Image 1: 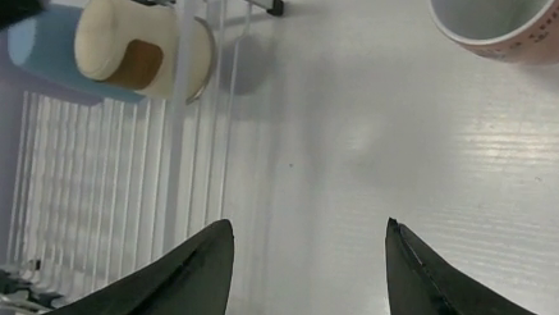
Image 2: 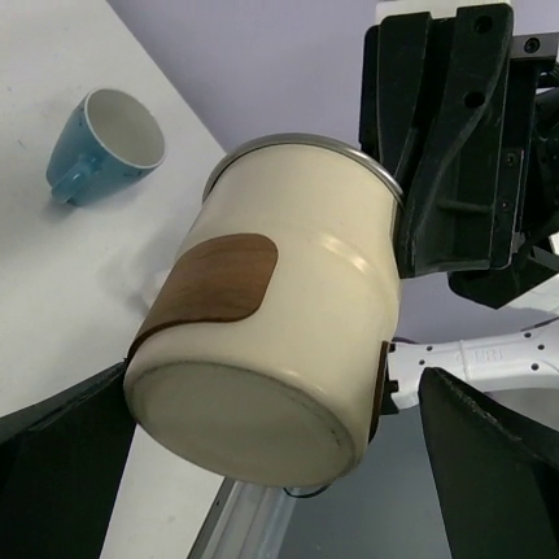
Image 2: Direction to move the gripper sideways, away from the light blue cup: right.
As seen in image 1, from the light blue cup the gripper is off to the right.
